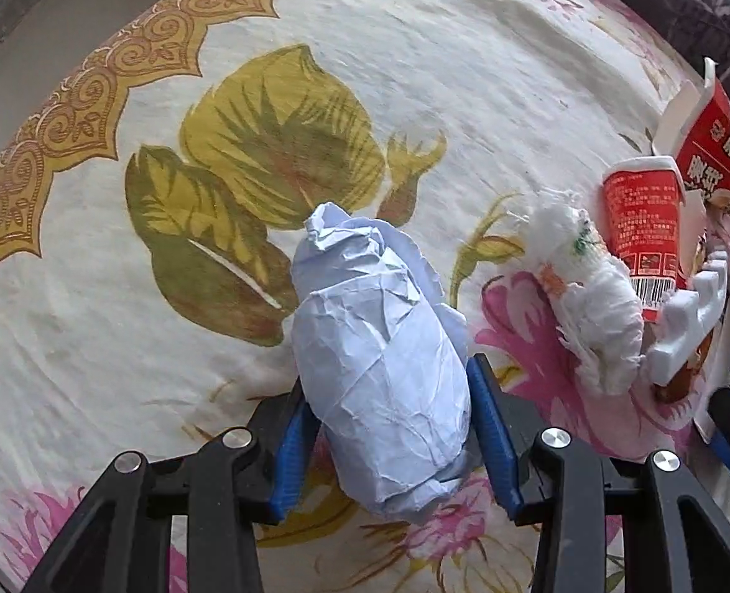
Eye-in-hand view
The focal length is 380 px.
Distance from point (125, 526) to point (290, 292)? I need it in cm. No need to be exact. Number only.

10

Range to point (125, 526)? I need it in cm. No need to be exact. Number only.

5

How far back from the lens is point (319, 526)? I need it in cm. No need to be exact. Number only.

13

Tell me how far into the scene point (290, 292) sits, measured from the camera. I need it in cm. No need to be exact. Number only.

14

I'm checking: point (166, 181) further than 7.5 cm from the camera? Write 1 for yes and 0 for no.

1

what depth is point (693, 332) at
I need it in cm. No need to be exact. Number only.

10

